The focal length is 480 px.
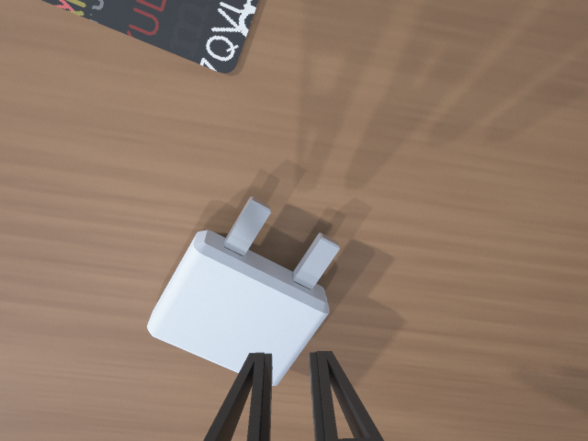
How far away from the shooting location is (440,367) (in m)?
0.16

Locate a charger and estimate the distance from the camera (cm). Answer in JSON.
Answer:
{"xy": [243, 298], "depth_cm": 13.1}

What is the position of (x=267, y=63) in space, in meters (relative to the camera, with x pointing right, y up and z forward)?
(-0.007, 0.040, 0.121)

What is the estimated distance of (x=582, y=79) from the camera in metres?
0.13

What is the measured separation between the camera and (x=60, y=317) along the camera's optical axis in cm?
14.5

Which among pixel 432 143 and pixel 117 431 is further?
pixel 117 431

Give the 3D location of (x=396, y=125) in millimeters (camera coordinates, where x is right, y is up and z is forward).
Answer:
(28, 26, 128)

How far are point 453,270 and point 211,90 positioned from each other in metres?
0.09

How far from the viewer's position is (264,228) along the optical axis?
13.8 centimetres

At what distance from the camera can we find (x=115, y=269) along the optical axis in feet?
0.46

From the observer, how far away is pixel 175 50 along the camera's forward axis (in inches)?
4.62

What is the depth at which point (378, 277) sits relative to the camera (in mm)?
146

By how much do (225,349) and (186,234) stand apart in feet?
0.11

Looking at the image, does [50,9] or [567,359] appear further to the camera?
[567,359]

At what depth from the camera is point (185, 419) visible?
0.535 feet

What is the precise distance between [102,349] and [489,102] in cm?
13.6

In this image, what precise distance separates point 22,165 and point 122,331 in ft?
0.19

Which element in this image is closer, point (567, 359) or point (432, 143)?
point (432, 143)
